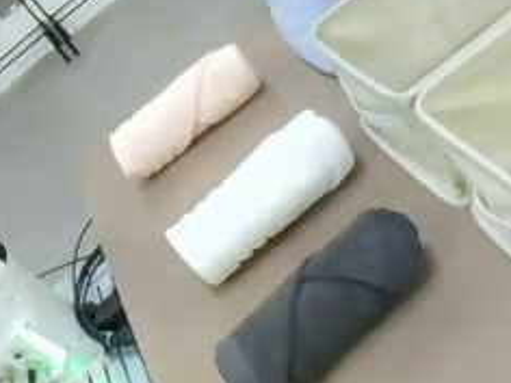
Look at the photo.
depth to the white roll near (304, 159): 800 millimeters
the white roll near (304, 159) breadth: 80 millimeters
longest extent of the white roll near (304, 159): 207 millimeters
